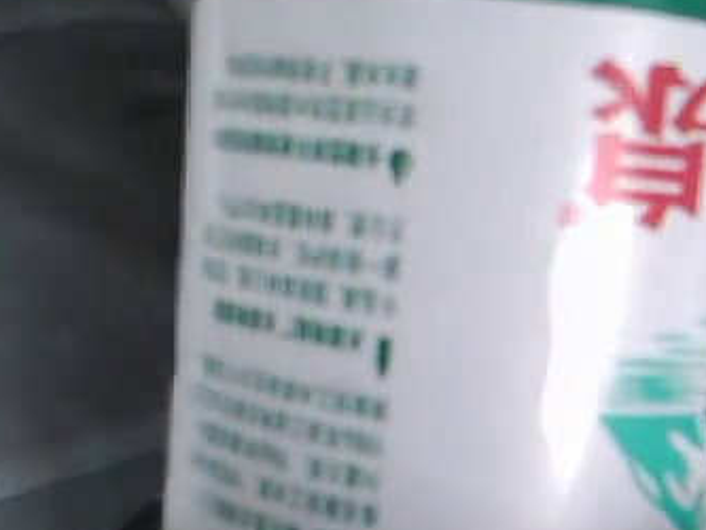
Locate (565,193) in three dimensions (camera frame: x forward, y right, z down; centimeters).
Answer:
(7.2, 1.5, -0.5)

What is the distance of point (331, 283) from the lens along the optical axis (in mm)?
77

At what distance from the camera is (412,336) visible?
0.075 metres

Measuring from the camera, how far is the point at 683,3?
7.2 centimetres

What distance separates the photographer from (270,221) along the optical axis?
0.079 m

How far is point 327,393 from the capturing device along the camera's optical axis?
0.077 meters

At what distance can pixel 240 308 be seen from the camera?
0.267ft

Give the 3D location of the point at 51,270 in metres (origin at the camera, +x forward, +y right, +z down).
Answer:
(0.366, -0.101, 0.002)

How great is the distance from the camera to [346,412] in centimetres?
7.7

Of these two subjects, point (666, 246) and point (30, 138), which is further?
point (30, 138)

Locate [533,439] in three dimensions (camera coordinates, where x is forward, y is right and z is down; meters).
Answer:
(0.074, 0.013, 0.013)

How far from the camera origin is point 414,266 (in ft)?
0.243

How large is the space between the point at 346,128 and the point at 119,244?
0.316 metres

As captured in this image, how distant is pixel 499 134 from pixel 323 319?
19 mm

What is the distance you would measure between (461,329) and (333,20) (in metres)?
0.024

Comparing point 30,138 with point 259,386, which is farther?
point 30,138

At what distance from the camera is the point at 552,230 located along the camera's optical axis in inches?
2.86

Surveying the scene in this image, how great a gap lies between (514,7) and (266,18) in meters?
0.019

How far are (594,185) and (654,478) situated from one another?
2.3 centimetres

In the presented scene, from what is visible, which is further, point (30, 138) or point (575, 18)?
point (30, 138)

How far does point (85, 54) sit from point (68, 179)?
44 mm
